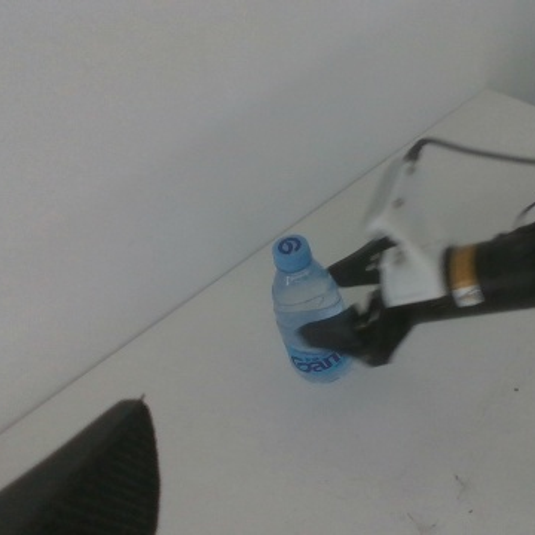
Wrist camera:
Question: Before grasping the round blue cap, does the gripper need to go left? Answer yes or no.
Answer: yes

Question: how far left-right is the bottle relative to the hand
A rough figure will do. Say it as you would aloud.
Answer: left three centimetres

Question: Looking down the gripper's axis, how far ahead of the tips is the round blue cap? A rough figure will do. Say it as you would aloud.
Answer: forty-two centimetres

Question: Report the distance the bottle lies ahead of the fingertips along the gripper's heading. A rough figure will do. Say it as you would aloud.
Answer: forty-two centimetres

